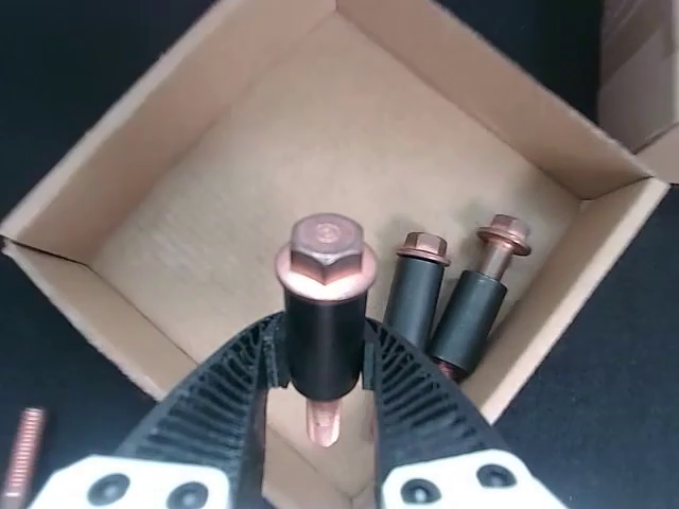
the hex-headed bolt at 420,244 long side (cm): 1.6
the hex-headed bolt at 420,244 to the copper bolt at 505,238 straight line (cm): 3.2
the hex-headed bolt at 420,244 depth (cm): 18.2
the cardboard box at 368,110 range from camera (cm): 21.2
